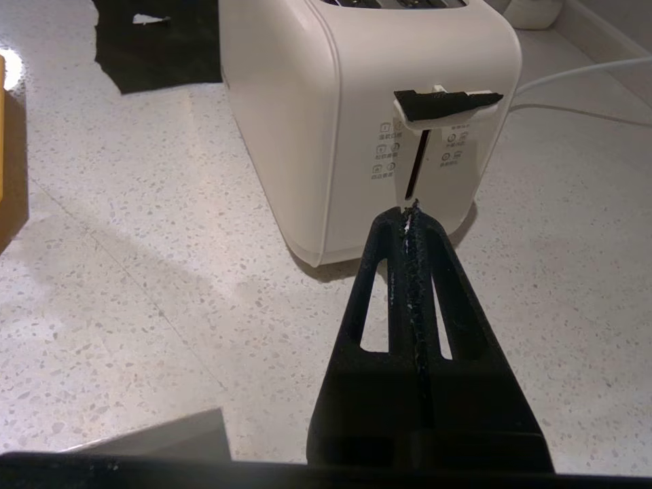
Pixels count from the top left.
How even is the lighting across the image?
The lighting is uneven, with brighter patches on the left and soft shadows elsewhere.
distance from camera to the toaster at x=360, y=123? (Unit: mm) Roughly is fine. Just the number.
203
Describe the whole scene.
A cream-white toaster stands on a pale speckled surface, with a piece of black material on its lever. A black gripper reaches in from the bottom of the view toward the front of the toaster. A torn-looking black piece lies at the upper left, and pale cables run along the surface on the right.
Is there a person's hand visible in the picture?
No, none is visible.
